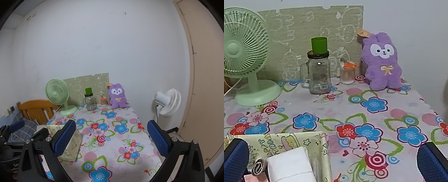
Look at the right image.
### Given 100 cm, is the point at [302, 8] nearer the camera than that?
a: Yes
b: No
a: Yes

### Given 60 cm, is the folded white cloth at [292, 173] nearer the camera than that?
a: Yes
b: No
a: Yes

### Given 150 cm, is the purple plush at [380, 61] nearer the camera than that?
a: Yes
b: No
a: Yes

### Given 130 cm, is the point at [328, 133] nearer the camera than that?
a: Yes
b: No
a: Yes

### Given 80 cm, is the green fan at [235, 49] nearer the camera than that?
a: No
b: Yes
b: Yes

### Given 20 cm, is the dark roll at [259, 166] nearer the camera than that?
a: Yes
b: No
b: No

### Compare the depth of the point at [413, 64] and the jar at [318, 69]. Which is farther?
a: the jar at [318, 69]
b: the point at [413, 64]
b: the point at [413, 64]

